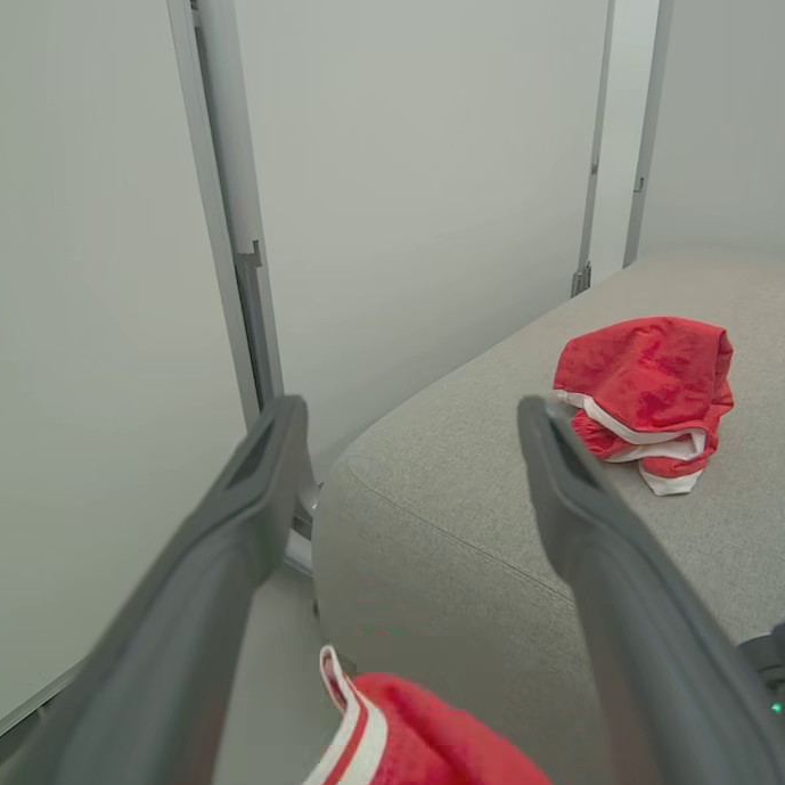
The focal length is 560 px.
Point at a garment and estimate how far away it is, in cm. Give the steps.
Location: (644, 368)
Opposite edges: (643, 318), (643, 479)
Size in the image = 479 - 318 = 161 px
Physical size ≈ 14.0 cm
Depth = focal length · physical size / size in the image = 560 · 14.0 / 161 = 48.7 cm
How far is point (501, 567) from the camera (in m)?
0.437
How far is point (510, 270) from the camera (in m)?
1.258
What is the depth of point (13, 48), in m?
0.453
